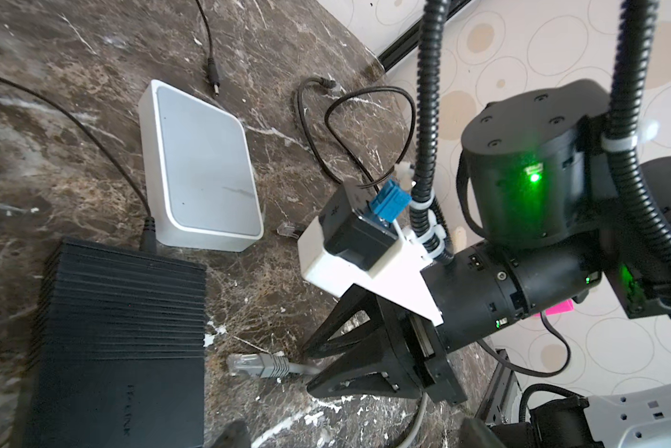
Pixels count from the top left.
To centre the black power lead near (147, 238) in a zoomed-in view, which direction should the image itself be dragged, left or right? right
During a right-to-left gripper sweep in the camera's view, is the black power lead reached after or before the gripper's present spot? after
